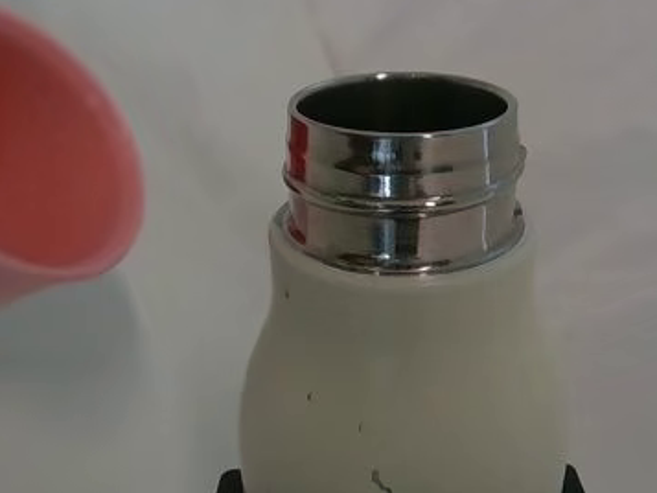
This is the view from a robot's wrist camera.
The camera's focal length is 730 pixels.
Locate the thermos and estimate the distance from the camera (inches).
[402, 412], 4.8 inches
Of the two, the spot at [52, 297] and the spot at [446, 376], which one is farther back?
That's the spot at [52, 297].
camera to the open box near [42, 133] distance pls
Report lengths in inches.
I don't see any open box in this image.
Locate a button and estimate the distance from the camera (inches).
I can't spot any button.
